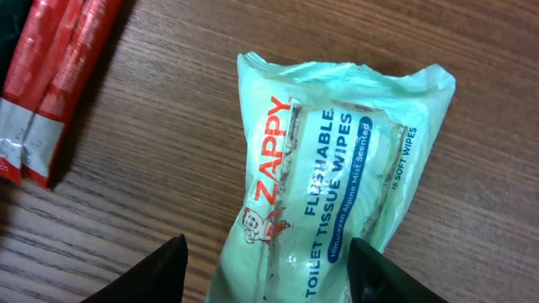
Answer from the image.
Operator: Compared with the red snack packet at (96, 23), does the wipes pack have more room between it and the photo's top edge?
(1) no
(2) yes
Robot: 2
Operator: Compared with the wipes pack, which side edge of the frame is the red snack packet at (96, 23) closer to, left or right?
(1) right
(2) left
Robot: 2
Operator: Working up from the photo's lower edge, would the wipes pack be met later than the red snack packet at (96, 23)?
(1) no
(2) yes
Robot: 1
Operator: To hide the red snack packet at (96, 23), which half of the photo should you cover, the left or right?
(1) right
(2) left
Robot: 2
